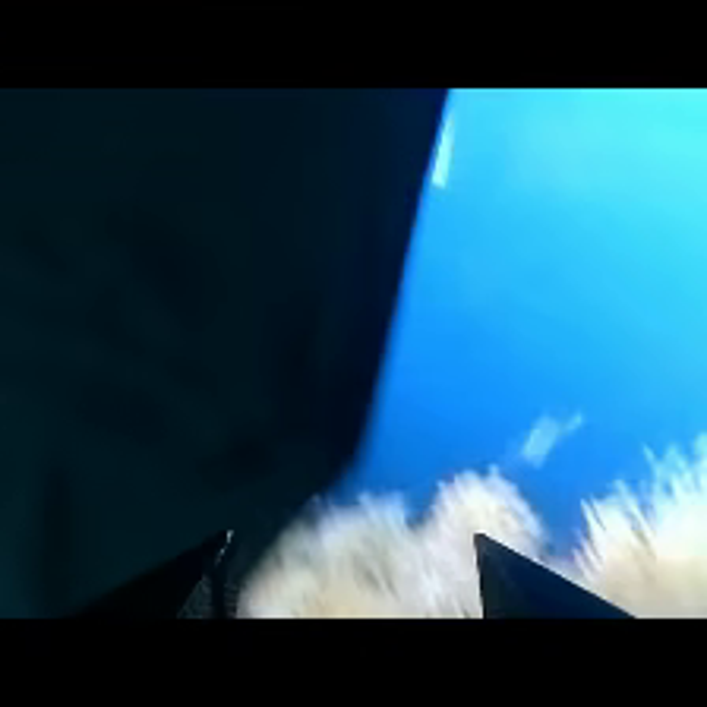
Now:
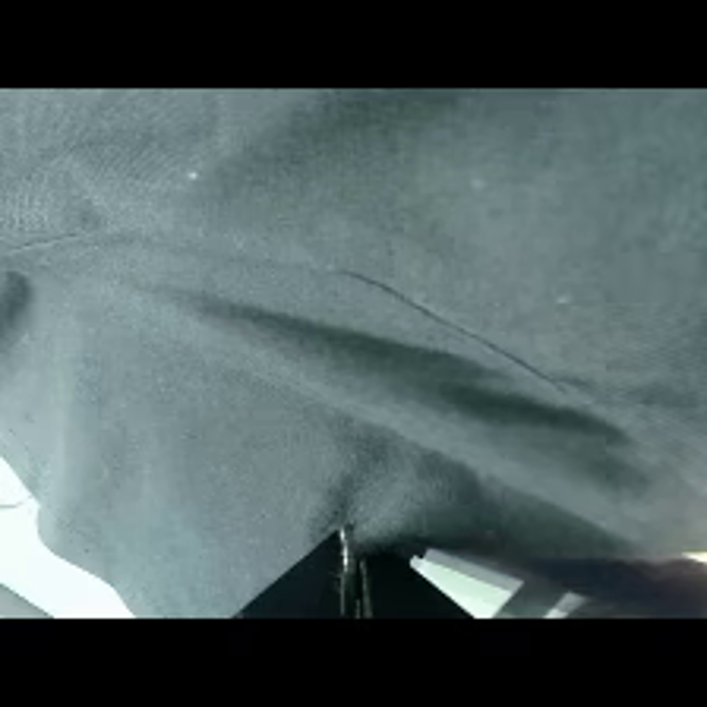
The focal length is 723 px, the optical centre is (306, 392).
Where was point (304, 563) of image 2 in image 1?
on the gripper
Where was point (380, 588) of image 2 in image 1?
on the gripper
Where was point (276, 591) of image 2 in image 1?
on the gripper
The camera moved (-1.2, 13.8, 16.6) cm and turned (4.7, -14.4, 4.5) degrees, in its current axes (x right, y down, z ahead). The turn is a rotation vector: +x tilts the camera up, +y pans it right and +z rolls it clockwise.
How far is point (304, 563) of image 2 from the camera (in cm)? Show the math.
In image 1: it moves with the camera, so can't triangulate
Depth ≈ 13.9 cm
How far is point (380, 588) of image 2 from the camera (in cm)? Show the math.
In image 1: it moves with the camera, so can't triangulate
Depth ≈ 12.7 cm
